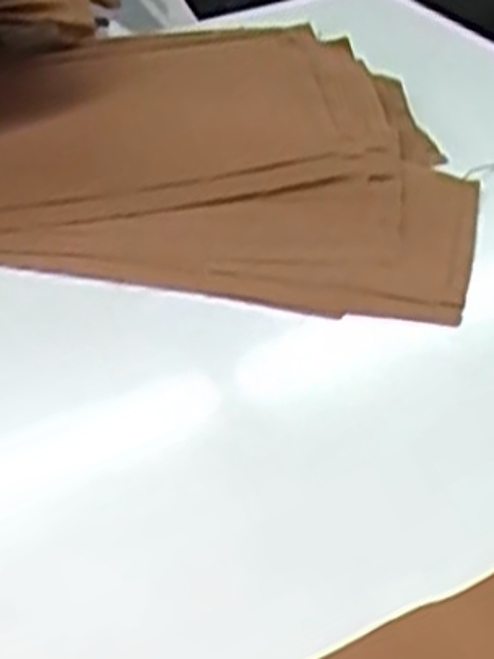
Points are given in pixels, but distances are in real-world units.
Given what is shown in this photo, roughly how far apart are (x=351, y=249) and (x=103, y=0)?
0.695 feet

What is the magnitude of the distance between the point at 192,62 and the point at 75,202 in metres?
0.11

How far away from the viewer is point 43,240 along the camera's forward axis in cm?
47.5

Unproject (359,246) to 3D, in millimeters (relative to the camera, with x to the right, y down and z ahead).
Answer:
(47, -34, 467)

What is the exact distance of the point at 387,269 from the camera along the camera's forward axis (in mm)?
454

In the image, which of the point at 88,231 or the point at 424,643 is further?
the point at 88,231

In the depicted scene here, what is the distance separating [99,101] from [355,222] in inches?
5.48

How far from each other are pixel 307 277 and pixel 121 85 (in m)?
0.14

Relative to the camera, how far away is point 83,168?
499 mm

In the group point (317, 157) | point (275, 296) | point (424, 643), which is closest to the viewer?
point (424, 643)

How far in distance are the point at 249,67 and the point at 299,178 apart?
0.08m

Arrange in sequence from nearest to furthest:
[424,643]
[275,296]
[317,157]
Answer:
[424,643] < [275,296] < [317,157]

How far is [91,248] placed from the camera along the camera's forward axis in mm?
478

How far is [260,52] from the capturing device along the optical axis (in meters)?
0.55

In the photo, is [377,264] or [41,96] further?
[41,96]

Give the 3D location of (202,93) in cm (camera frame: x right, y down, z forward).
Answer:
(-2.1, -11.0, 52.7)

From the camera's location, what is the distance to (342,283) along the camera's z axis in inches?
17.87

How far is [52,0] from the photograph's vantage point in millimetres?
505

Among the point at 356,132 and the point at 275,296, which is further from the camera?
the point at 356,132

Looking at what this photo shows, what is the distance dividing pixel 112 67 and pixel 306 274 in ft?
0.51

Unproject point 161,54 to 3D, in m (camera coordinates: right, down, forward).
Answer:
(-0.042, -0.133, 0.548)

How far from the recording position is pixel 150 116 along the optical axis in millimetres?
513

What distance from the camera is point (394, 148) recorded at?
511 millimetres
